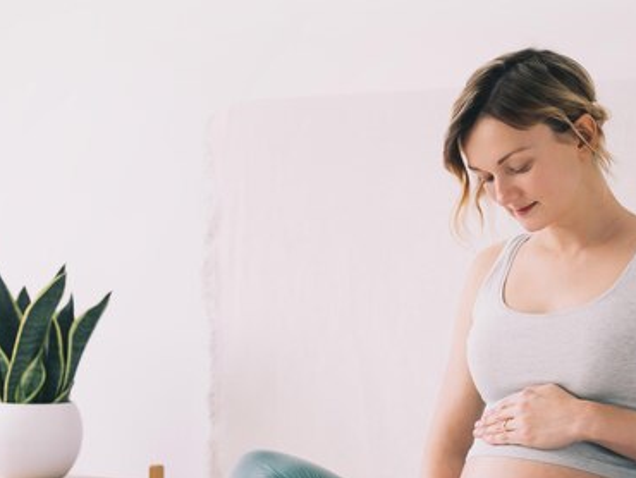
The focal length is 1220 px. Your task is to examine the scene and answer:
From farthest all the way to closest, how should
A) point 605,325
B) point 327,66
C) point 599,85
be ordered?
point 327,66, point 599,85, point 605,325

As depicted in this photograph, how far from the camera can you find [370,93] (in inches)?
89.4

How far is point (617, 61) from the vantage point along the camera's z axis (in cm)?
224

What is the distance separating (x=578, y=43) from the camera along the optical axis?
2.28 metres

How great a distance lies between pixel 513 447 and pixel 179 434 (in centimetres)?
128

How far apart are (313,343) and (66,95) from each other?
0.90m

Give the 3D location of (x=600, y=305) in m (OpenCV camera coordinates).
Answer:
(0.34, 0.08, 1.46)

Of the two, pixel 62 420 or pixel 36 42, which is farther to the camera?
pixel 36 42

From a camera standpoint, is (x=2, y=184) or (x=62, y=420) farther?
(x=2, y=184)

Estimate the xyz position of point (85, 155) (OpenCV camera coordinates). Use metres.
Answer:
(-0.51, -0.18, 2.70)

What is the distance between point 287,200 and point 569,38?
0.61 m

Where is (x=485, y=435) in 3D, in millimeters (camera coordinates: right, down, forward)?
(200, 235, 1450)

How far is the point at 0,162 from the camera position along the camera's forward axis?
109 inches

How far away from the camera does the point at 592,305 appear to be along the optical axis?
1468 millimetres

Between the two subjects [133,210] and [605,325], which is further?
[133,210]

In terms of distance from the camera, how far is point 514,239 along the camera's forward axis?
1.70 meters

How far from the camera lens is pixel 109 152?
2675 mm

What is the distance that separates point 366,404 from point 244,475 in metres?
0.77

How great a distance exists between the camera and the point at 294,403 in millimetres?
2257

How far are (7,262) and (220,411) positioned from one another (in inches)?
27.3

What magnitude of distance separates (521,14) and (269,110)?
1.70 feet

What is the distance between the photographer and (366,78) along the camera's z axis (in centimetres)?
247

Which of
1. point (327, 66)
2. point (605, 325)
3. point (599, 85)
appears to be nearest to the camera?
point (605, 325)
